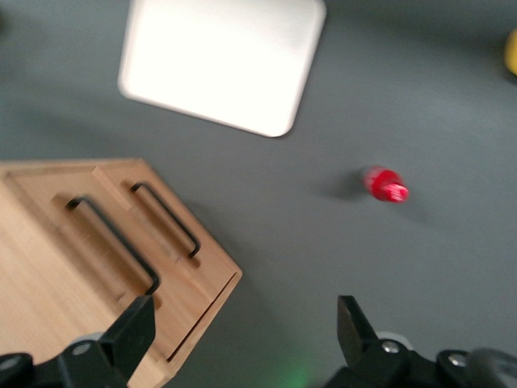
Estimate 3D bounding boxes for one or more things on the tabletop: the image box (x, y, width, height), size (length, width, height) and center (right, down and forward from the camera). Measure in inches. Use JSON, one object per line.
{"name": "red bottle", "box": [364, 166, 45, 37], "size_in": [1.9, 1.7, 6.4], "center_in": [8.3, -0.8, 20.7]}

